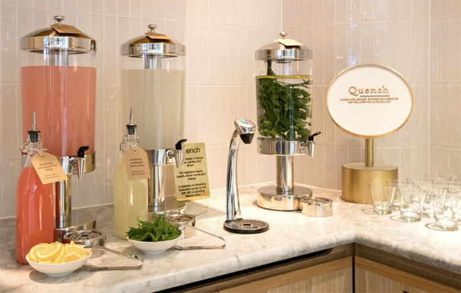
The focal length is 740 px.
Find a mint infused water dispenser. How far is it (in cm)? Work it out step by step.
Position in the image: (284, 117)
Opposite edges: (283, 209), (284, 33)
Span in pixels = sqrt((284 - 283)^2 + (209 - 33)^2) = 176 px
True span: about 54.4 cm
Distance = focal length * true span / span in pixels = 740 * 54.4 / 176 = 228.7 cm
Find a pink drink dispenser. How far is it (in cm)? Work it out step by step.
Position in the image: (62, 103)
Opposite edges: (54, 18), (72, 229)
Span in pixels = sqrt((72 - 54)^2 + (229 - 18)^2) = 212 px
True span: about 54.5 cm
Distance = focal length * true span / span in pixels = 740 * 54.5 / 212 = 190.2 cm
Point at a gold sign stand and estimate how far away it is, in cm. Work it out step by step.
Position in the image: (369, 120)
Opposite edges: (362, 203), (371, 64)
Span in pixels = sqrt((371 - 362)^2 + (203 - 64)^2) = 139 px
True span: about 44.7 cm
Distance = focal length * true span / span in pixels = 740 * 44.7 / 139 = 238.0 cm
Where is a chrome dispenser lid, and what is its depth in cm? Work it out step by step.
Position in the image: (58, 39)
Opposite edges: (21, 38), (95, 41)
Span in pixels = sqrt((95 - 21)^2 + (41 - 38)^2) = 74 px
True span: about 19.0 cm
Distance = focal length * true span / span in pixels = 740 * 19.0 / 74 = 190.0 cm
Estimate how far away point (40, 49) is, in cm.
189.8
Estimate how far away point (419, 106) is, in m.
2.537
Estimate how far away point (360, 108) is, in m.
2.386
